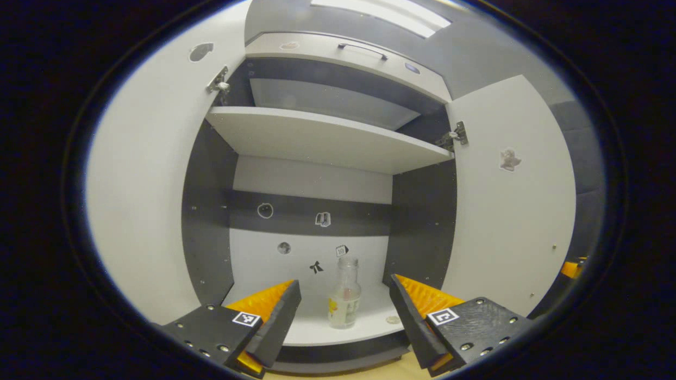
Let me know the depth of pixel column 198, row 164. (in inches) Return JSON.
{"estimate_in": 8.7}
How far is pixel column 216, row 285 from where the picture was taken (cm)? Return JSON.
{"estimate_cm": 26.9}
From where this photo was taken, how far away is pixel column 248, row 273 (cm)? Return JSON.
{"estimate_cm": 41.9}
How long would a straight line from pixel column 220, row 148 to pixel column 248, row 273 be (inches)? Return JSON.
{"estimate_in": 16.0}
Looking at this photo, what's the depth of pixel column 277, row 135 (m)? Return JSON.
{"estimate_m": 0.324}
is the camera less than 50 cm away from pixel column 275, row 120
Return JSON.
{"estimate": true}
